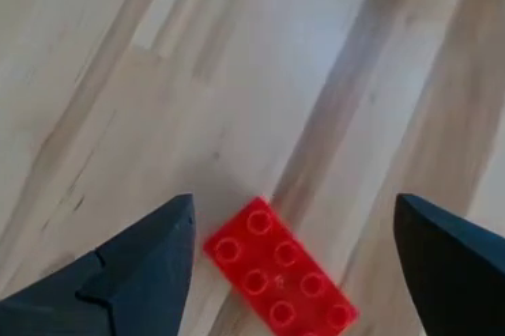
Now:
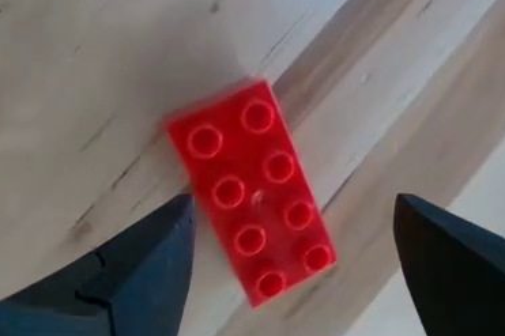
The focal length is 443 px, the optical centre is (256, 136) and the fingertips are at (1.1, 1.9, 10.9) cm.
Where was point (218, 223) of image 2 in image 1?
[255, 305]
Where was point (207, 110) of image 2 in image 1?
[223, 228]
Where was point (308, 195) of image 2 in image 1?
[316, 268]
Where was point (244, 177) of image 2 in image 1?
[263, 268]
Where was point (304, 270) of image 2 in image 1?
[332, 328]
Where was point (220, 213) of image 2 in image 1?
[254, 298]
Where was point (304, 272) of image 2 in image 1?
[333, 330]
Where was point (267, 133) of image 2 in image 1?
[270, 232]
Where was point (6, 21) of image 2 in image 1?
[86, 205]
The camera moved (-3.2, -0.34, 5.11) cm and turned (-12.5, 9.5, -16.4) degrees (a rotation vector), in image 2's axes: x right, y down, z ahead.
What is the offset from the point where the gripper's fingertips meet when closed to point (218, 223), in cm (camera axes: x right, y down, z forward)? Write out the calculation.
Match in image 1: (255, 305)
Lens distortion: small
Without the rotation = (255, 305) rotated by (12.5, -9.5, 16.4) degrees = (151, 188)
Parallax in x = 151 - 218 = -67 px
Pixels from centre = 151 - 256 = -105 px
Depth = (focal length · move right - pixels from centre · move ahead) / parallax = (443 · (-3.2) - (-105) · 5.11) / (-67) = (-1417.6 - (-536.55)) / (-67) = -881.05 / (-67) = 13.1 cm
Right of the camera = (x - centre x) · depth / focal length = (218 - 256) · 13.1 / 443 = -1.1 cm
Down from the camera = (y - centre y) · depth / focal length = (223 - 136) · 13.1 / 443 = 2.6 cm
From the fingertips = (right, down, depth) - fingertips = (-1.1, 2.6, 13.1) - (1.1, 1.9, 10.9) = (-2.2, 0.7, 2.2) cm
Between the fingers? no
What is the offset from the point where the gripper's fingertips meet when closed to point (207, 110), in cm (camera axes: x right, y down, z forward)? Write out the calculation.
Match in image 1: (223, 228)
Lens distortion: small
Without the rotation = (223, 228) rotated by (12.5, -9.5, 16.4) degrees = (138, 109)
Parallax in x = 138 - 207 = -69 px
Pixels from centre = 138 - 256 = -118 px
Depth = (focal length · move right - pixels from centre · move ahead) / parallax = (443 · (-3.2) - (-118) · 5.11) / (-69) = (-1417.6 - (-602.98)) / (-69) = -814.62 / (-69) = 11.8 cm
Right of the camera = (x - centre x) · depth / focal length = (207 - 256) · 11.8 / 443 = -1.3 cm
Down from the camera = (y - centre y) · depth / focal length = (110 - 136) · 11.8 / 443 = -0.7 cm
From the fingertips = (right, down, depth) - fingertips = (-1.3, -0.7, 11.8) - (1.1, 1.9, 10.9) = (-2.4, -2.6, 0.9) cm
Between the fingers? no
